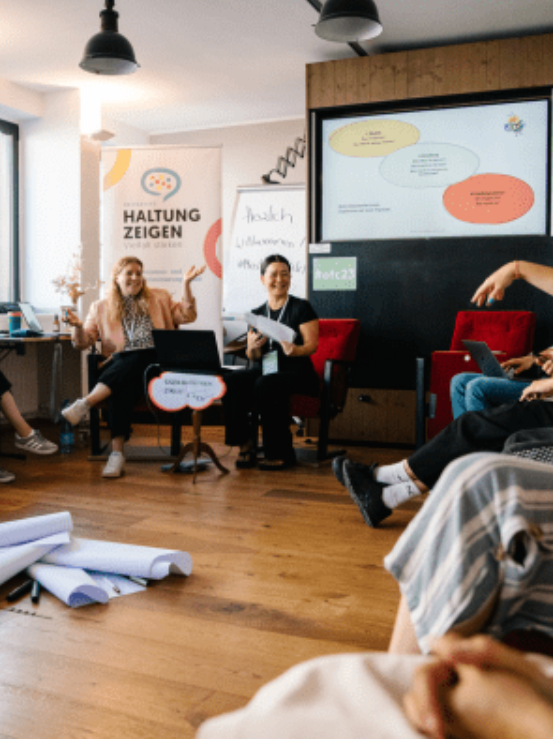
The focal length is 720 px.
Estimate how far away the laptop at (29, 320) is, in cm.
536.3
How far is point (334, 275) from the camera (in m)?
5.39
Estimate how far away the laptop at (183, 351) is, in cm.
392.2
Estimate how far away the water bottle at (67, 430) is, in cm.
485.2
